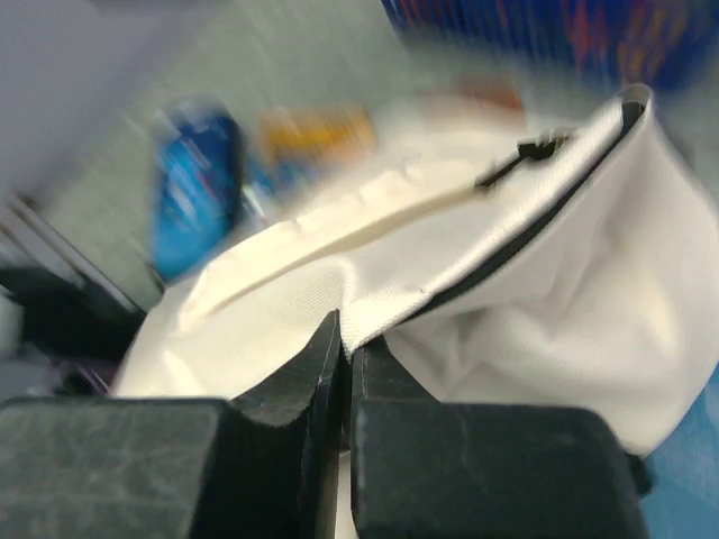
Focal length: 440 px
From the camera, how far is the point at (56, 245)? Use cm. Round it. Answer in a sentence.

The range from the camera to the point at (56, 245) is 59 centimeters.

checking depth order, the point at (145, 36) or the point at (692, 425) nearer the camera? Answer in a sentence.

Of the point at (692, 425) and the point at (145, 36), the one nearer the lens is the point at (692, 425).

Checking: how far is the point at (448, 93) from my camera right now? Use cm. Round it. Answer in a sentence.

The camera sees the point at (448, 93) at a depth of 51 centimeters.

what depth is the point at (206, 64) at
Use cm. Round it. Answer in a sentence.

The z-distance from the camera to the point at (206, 64) is 63 centimeters.

